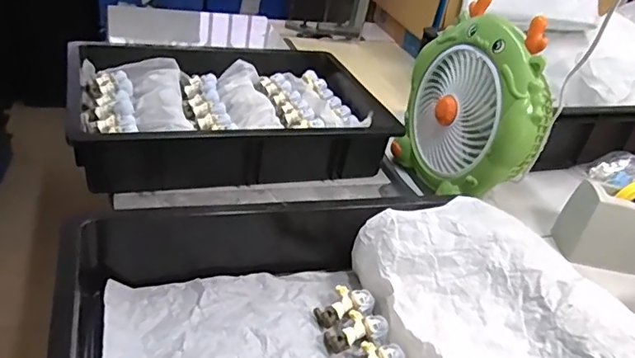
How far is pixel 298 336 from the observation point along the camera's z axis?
1.587 feet

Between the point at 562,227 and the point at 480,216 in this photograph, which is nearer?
the point at 480,216

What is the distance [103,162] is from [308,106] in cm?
31.5

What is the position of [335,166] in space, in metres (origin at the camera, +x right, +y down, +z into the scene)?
(0.024, -0.017, 0.713)

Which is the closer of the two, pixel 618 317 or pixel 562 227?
pixel 618 317

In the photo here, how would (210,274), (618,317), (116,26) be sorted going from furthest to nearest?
(116,26) → (210,274) → (618,317)

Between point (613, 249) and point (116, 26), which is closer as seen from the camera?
point (613, 249)

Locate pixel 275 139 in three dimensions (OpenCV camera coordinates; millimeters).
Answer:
(-53, -49, 654)

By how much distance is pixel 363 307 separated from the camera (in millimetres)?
507

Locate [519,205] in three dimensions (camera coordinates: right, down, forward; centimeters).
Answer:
(29.1, 3.9, 75.5)

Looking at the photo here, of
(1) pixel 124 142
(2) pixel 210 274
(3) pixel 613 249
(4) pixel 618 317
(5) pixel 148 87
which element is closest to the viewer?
(4) pixel 618 317

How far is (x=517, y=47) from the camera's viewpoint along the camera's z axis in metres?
0.604

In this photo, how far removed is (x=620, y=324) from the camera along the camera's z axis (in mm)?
435

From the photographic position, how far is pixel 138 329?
1.525 feet

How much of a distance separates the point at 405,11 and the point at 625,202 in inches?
34.66

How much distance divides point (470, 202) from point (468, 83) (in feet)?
0.567

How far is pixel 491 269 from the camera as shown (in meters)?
0.496

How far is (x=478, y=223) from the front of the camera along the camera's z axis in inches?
20.99

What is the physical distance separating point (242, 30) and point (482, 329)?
142.8cm

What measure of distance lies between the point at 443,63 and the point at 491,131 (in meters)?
0.140

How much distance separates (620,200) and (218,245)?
48.5cm

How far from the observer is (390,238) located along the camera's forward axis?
20.34 inches

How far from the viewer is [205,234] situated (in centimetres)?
56.9
